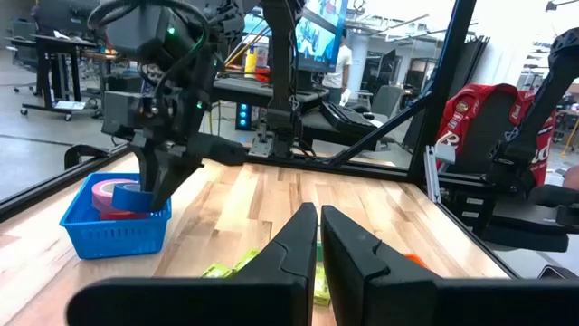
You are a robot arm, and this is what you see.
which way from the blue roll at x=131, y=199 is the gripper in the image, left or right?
right

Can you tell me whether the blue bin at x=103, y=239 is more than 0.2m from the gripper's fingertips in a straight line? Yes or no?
yes

